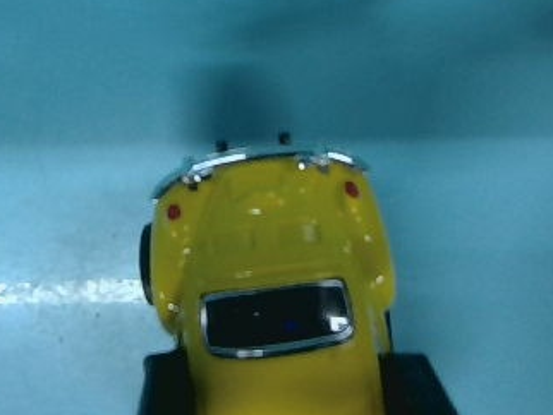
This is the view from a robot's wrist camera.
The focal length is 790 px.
Q1. Looking at the image, how far left or right of the fingertips is the yellow beetle car at (268, 276)?
A1. 5 mm left.

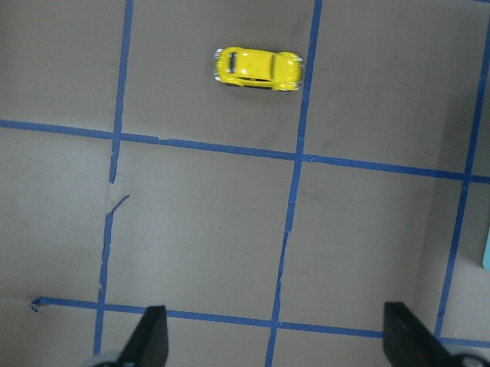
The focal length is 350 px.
Q2. Looking at the image, how far left or right of the fingertips is the yellow beetle car at (240, 66)?
A2. 20 mm left.

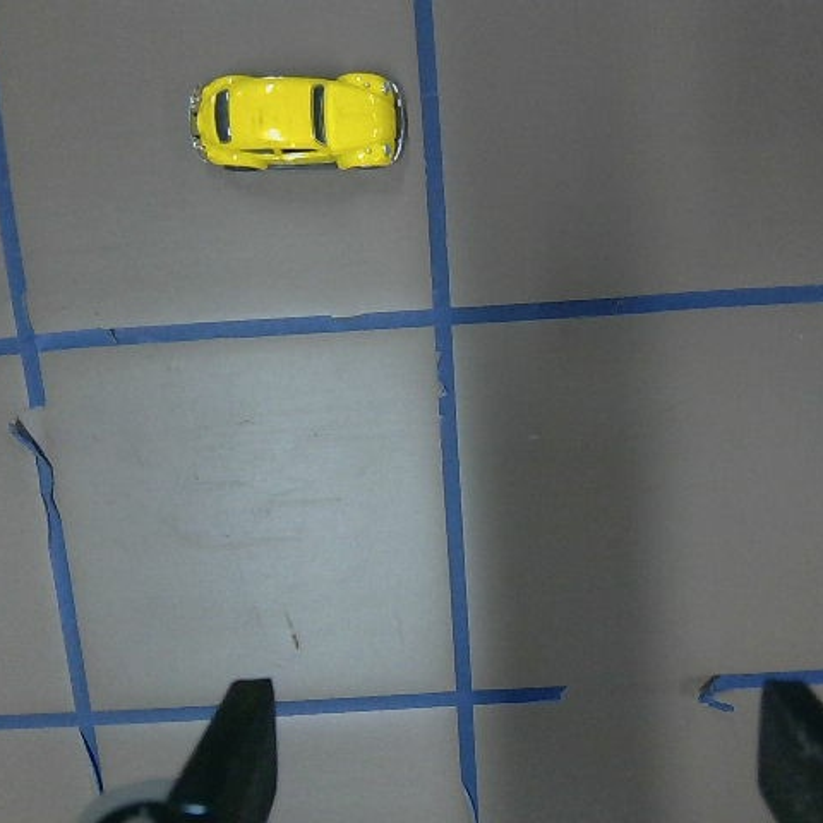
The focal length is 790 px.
Q3. Looking at the image, how far left or right of the fingertips is the yellow beetle car at (252, 124)?
A3. 115 mm left.

